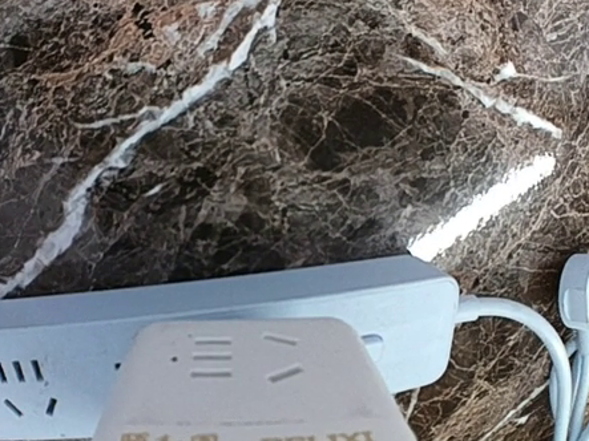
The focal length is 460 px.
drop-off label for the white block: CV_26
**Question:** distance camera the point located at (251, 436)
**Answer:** Relative to the camera, the point located at (251, 436) sits at a depth of 0.065 meters.

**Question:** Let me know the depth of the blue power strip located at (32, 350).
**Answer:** The blue power strip located at (32, 350) has a depth from the camera of 0.114 meters.

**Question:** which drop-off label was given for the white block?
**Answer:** The drop-off label for the white block is CV_26.

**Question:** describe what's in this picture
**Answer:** A pale power strip with a white cord lies on a dark brown veined marble-look surface, with a white socketed block in front of it at the bottom edge.

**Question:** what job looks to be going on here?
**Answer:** Handling a plug block at a power strip

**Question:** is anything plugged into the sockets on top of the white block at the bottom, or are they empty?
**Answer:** They're empty

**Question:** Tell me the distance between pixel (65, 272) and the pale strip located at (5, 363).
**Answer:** The pale strip located at (5, 363) lies at a distance from pixel (65, 272) of about 0.037 meters.

